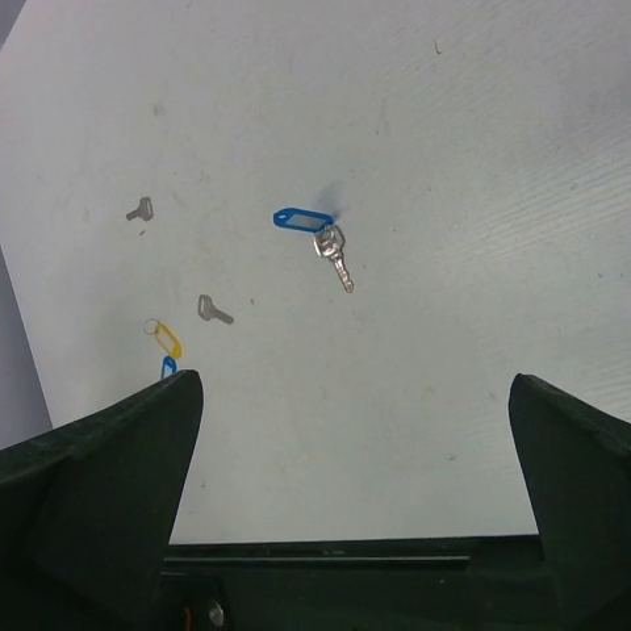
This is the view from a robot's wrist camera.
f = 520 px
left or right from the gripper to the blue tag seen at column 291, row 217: left
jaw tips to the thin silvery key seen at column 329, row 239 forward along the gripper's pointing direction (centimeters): 21.8
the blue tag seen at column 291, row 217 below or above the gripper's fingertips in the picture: above
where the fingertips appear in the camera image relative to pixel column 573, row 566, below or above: above
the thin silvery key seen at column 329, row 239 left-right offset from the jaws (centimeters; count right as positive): -2.5
